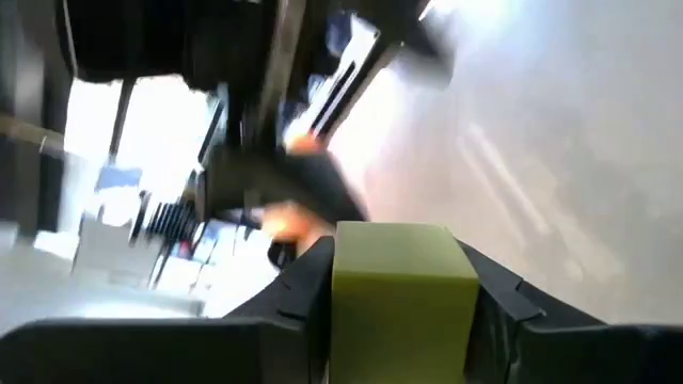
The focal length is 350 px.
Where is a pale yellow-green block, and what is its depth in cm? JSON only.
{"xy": [403, 275], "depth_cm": 7.2}
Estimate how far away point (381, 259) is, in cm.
7.7
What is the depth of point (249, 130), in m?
0.16
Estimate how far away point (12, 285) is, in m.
3.30
